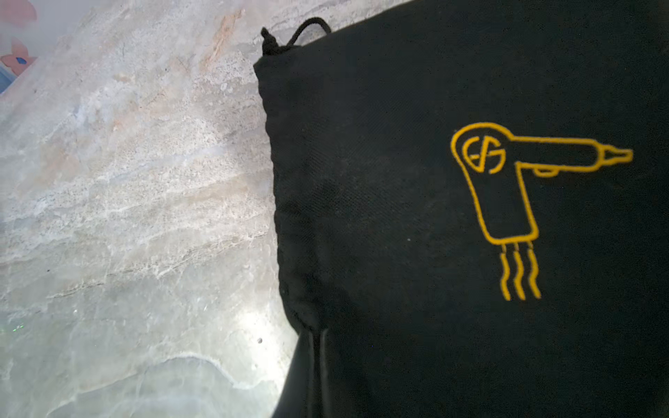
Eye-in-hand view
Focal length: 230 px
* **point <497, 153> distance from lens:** 9.4 centimetres
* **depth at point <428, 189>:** 9.7 centimetres
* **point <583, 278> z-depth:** 7.8 centimetres
